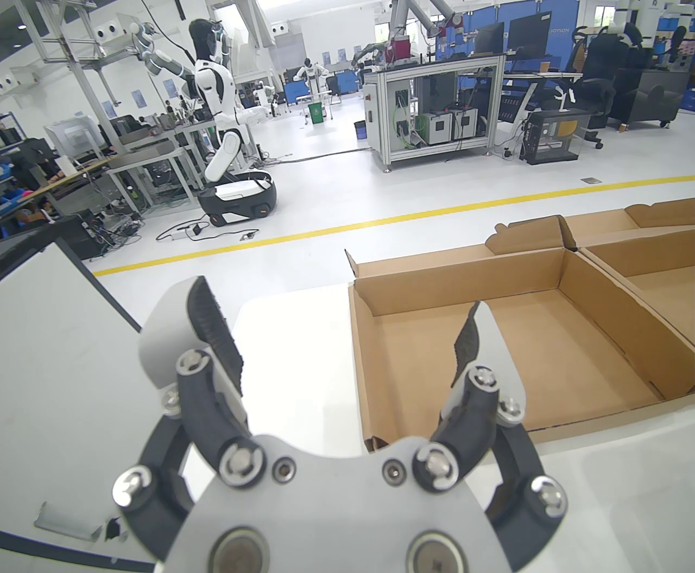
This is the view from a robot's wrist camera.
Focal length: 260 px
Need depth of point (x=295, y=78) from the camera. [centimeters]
543.2 cm
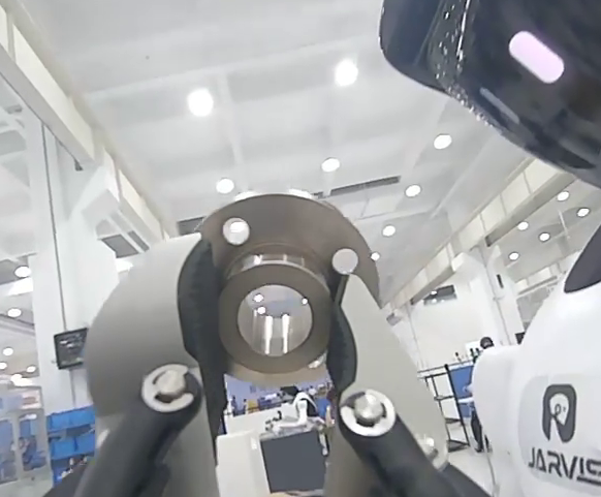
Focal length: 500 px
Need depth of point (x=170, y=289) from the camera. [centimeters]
10.4 cm
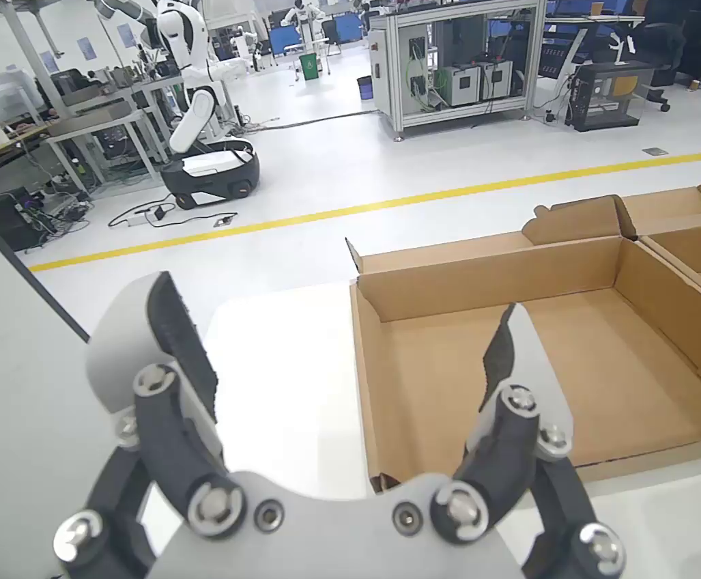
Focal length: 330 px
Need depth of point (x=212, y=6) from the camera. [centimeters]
471.7 cm
